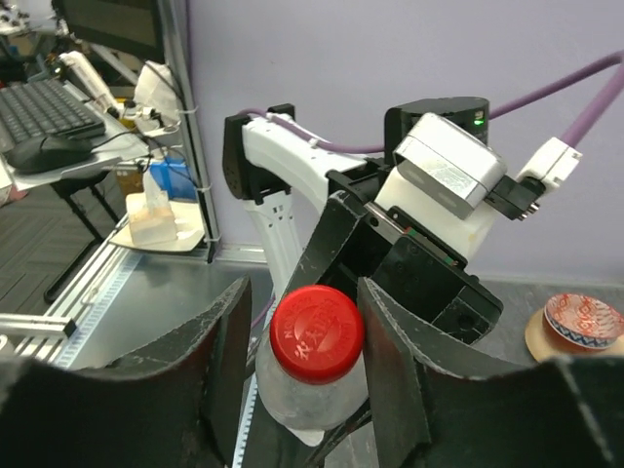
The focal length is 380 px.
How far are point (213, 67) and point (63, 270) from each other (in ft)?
6.416

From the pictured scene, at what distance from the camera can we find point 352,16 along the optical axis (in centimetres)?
62.6

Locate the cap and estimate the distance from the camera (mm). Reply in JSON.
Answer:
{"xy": [317, 333], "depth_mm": 122}

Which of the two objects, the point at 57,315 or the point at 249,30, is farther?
the point at 57,315

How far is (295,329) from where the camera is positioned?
0.122 m

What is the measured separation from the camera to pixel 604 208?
794 mm

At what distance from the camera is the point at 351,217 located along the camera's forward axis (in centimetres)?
19.7

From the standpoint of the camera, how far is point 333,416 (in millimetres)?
172

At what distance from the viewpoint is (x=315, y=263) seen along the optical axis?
0.697 feet

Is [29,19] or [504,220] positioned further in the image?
[29,19]

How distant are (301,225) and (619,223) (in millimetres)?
695

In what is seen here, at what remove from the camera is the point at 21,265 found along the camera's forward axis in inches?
85.94

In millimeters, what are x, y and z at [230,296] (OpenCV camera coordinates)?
(-26, 20, 124)

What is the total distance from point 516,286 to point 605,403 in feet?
3.036

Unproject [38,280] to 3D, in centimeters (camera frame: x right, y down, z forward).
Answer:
(-150.3, 25.2, 208.6)

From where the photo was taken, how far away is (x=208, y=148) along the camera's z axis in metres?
0.798

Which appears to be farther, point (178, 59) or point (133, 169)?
point (133, 169)

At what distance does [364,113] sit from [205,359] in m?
0.703
